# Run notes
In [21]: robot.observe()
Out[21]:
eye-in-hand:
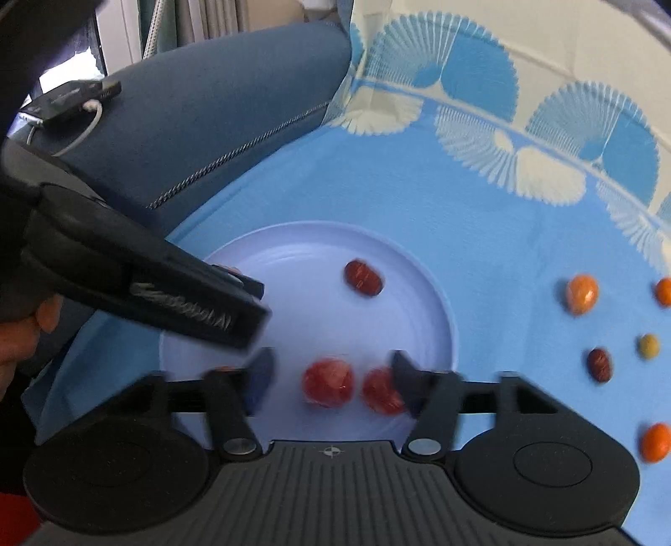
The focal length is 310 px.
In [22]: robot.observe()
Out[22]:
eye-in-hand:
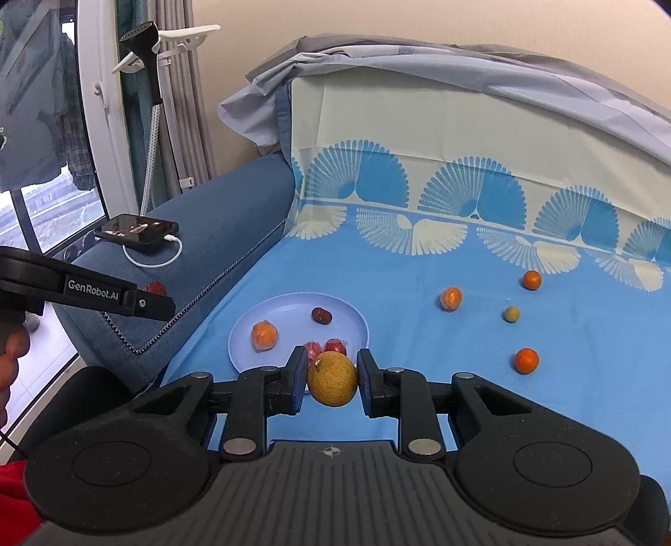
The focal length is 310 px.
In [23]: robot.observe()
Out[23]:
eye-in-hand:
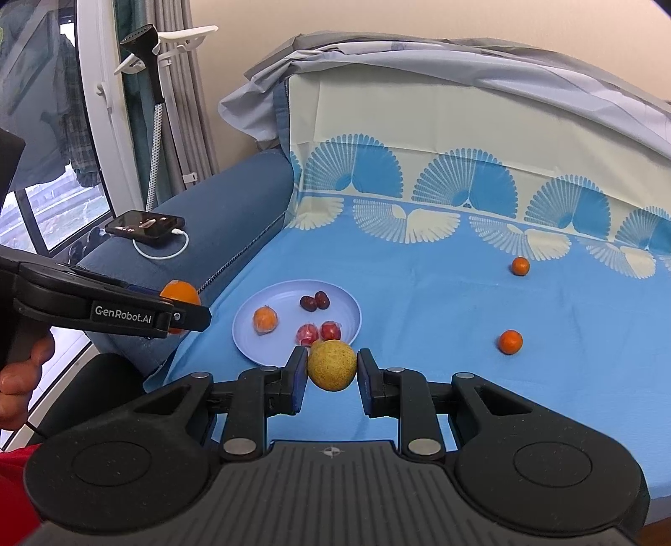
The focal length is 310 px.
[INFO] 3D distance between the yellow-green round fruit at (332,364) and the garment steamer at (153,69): 100.5 centimeters
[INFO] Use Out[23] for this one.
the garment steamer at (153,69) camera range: 65.8 centimeters
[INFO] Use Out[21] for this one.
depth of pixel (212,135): 29.0 centimeters
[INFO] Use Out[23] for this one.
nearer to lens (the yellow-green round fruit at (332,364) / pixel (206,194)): The yellow-green round fruit at (332,364)
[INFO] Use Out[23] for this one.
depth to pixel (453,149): 69.5 centimeters
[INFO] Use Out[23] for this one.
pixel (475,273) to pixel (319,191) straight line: 46.7 centimeters
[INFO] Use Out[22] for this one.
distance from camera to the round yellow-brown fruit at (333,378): 12.2 centimeters
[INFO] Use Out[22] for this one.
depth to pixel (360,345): 43.3 centimeters
